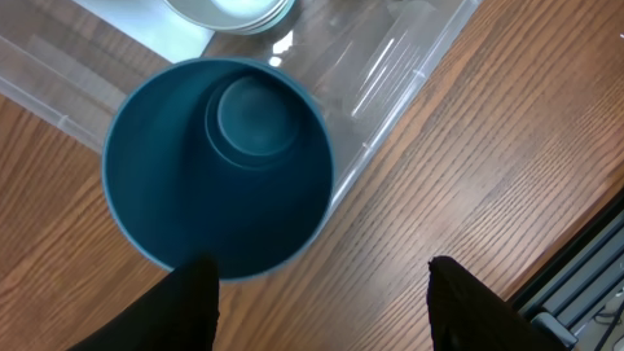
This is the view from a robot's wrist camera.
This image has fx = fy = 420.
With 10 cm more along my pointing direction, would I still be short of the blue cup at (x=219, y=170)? Yes
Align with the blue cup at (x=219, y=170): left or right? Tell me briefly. Should be left.
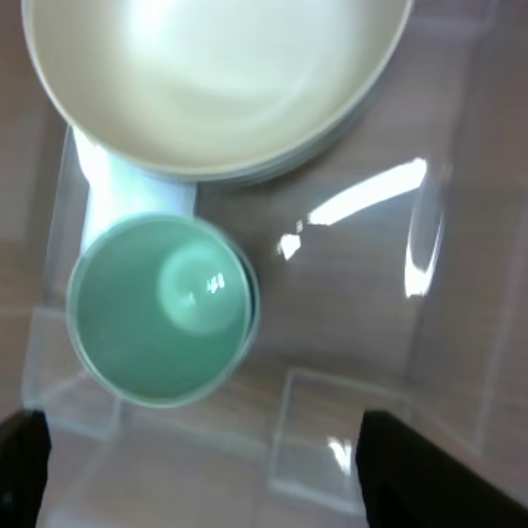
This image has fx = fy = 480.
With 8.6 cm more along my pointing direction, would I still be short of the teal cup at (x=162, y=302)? Yes
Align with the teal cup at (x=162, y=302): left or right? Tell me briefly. Should be left.
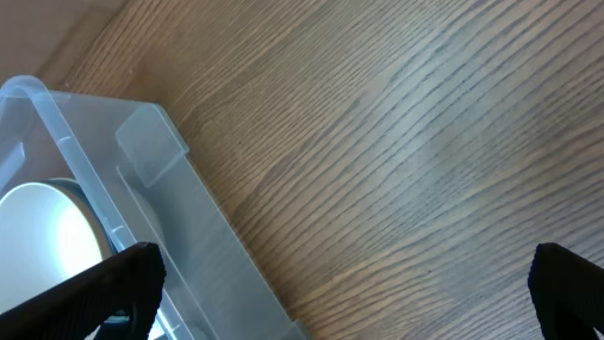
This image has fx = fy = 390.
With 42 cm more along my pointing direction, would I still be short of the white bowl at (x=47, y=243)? No
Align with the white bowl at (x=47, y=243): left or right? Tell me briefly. Should be left.
